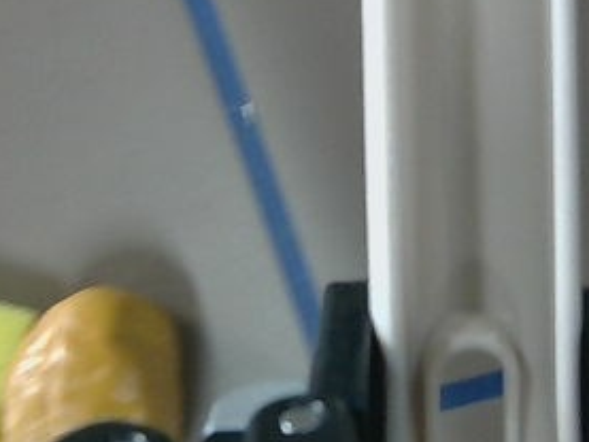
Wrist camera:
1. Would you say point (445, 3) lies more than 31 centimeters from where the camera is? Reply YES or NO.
NO
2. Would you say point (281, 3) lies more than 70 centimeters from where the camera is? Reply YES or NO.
NO
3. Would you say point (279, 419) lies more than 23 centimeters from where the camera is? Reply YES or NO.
NO
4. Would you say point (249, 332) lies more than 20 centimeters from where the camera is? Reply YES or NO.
YES
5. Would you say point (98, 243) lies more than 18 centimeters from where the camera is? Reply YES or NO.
YES
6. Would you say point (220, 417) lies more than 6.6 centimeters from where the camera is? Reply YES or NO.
YES
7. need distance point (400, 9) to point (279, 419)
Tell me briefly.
Around 6.2 centimeters, point to point.
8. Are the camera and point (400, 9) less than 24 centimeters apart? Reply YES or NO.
YES
